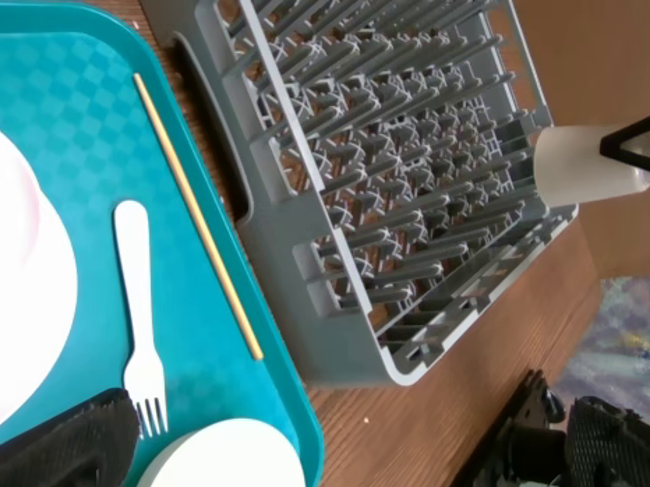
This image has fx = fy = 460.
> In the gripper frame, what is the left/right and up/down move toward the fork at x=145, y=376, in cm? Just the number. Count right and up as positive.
[-14, -14]
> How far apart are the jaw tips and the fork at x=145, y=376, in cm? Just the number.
25
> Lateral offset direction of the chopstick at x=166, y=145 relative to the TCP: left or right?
left
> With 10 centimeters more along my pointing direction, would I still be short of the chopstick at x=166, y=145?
yes
